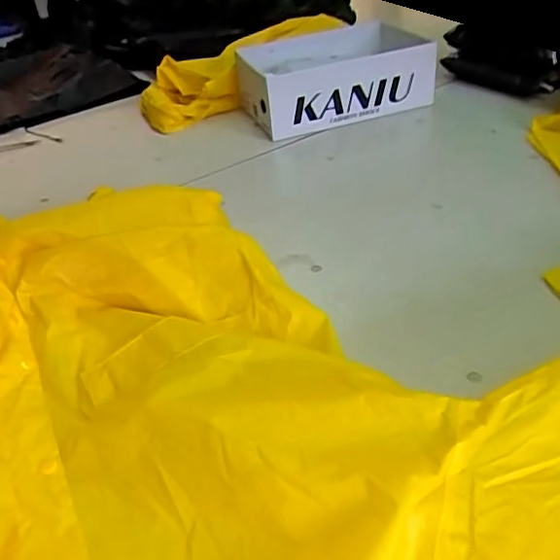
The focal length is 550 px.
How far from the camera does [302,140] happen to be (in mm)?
1163

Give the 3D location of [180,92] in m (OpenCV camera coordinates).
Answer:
(-0.234, -0.440, 1.280)

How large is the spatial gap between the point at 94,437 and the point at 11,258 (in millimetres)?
309

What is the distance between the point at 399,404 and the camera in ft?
1.323

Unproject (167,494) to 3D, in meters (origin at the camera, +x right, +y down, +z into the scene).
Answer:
(-0.081, 0.155, 0.395)

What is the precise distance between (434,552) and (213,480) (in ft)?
0.507

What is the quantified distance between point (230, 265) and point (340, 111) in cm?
74.9

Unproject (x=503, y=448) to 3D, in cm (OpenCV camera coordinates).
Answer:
(15.2, 11.5, 37.0)

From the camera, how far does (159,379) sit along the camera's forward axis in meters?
0.483

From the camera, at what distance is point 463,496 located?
13.75 inches

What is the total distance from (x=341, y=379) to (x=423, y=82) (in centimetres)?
98.0

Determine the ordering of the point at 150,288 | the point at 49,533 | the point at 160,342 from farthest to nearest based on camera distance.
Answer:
the point at 150,288 > the point at 160,342 > the point at 49,533

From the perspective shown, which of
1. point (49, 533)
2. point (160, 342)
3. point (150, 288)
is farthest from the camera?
point (150, 288)

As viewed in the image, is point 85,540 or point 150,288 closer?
point 85,540

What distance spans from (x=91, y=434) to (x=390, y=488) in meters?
0.255

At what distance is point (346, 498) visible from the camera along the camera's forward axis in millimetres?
344

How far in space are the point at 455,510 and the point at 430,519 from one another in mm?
19

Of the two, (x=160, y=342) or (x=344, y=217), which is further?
(x=344, y=217)

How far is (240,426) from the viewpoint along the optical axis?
404 mm

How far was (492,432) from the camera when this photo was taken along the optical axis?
0.379 metres

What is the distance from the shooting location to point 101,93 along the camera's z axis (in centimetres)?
140.4

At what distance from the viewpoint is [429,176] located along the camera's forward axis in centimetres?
111.5

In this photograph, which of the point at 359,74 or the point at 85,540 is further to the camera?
the point at 359,74
